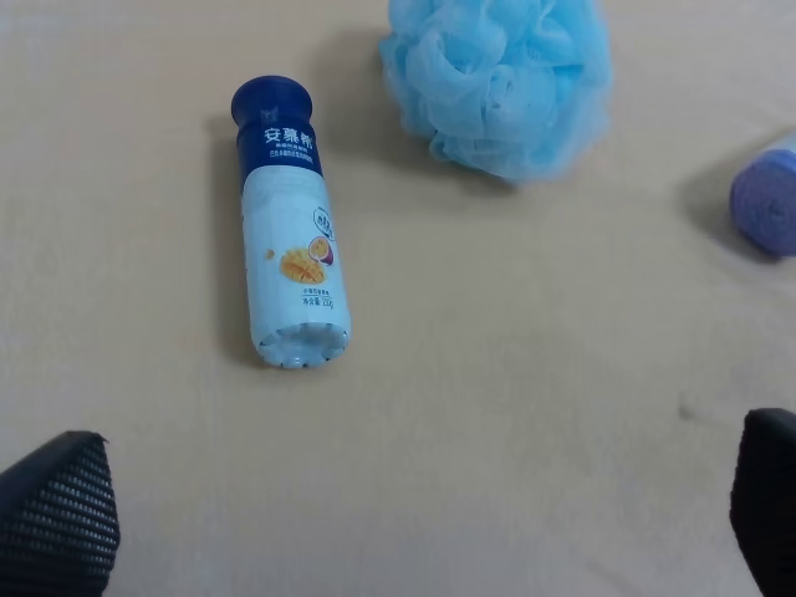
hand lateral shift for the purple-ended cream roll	Right: 20.8cm
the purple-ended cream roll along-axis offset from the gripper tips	31.4cm
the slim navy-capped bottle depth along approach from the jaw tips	27.1cm
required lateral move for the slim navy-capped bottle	Left
